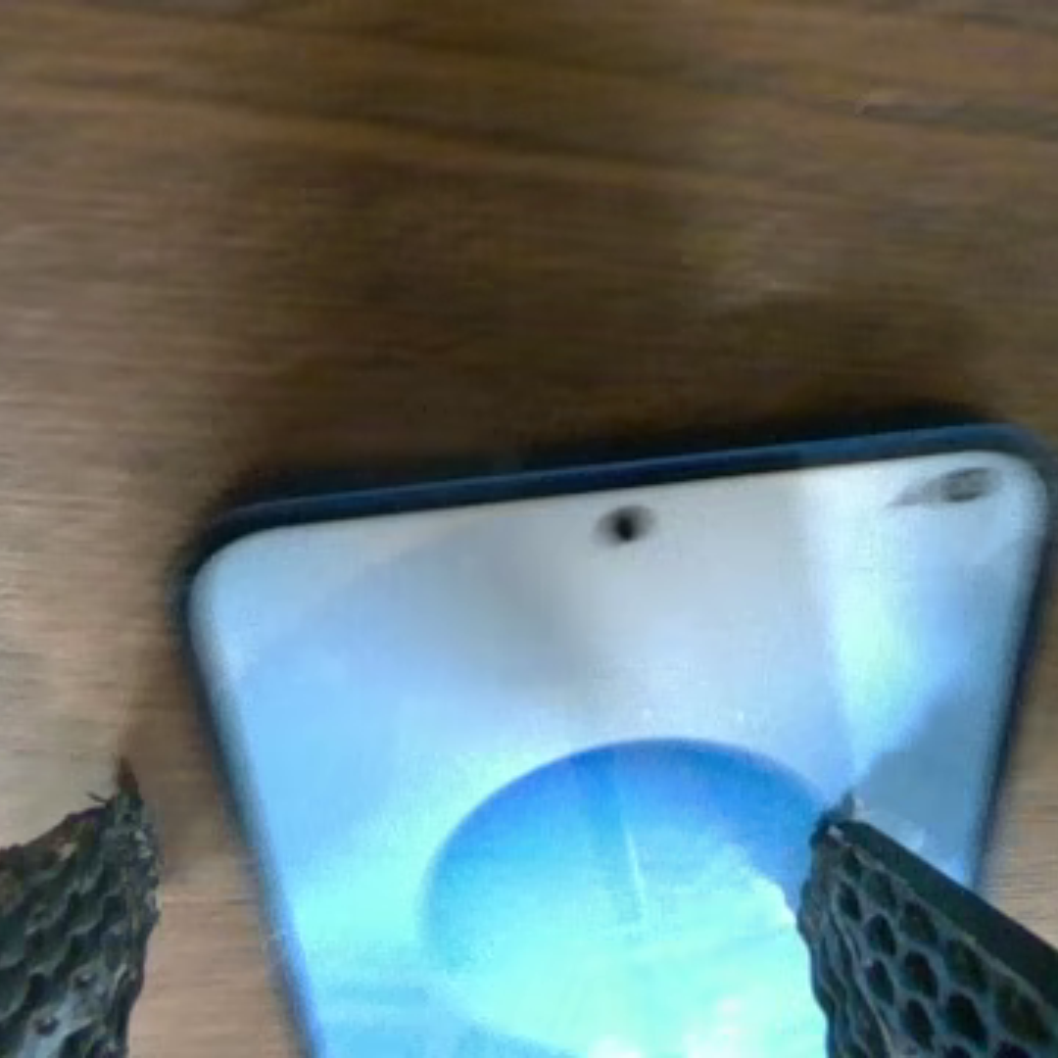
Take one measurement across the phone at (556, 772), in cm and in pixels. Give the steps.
True size ≈ 8.2 cm
Edge pixels: (239, 805), (1008, 726)
Apparent size = √((1008 − 239)² + (805 − 726)²) = 773 px
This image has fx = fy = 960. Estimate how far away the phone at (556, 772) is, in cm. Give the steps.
Distance from the camera = focal length × true size ÷ apparent size = 960 × 8.2 ÷ 773 = 10.2 cm
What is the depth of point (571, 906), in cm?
10.6
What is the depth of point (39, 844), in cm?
8.6
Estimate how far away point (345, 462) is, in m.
0.085
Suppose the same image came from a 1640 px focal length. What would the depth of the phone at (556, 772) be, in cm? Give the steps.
Distance from the camera = focal length × true size ÷ apparent size = 1640 × 8.2 ÷ 773 = 17.4 cm
